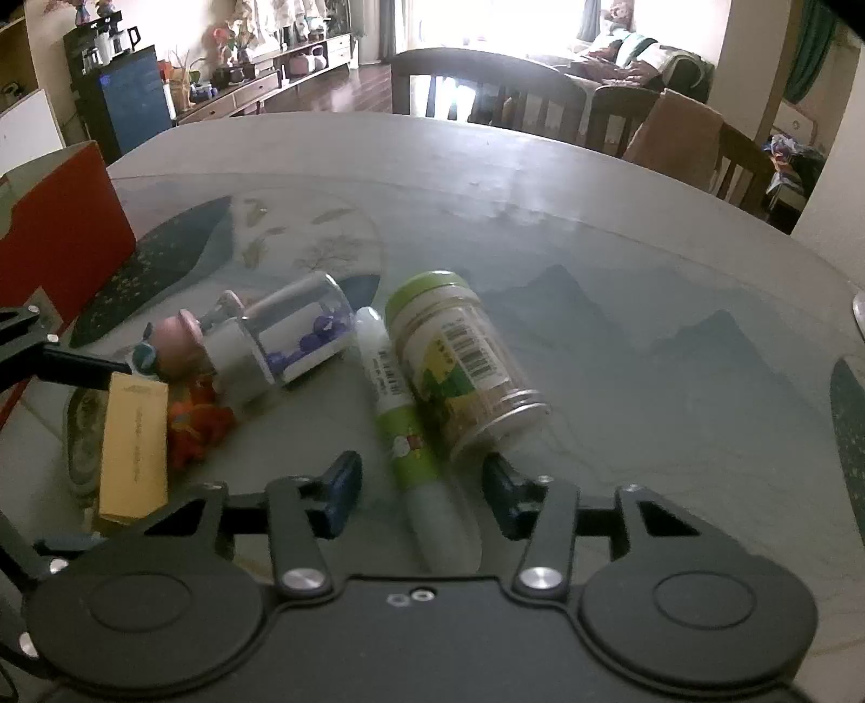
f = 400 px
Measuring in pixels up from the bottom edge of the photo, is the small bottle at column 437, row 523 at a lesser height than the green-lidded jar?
yes
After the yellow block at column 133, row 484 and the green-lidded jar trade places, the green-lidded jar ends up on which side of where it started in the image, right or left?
left
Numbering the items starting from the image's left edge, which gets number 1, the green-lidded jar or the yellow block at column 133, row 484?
the yellow block
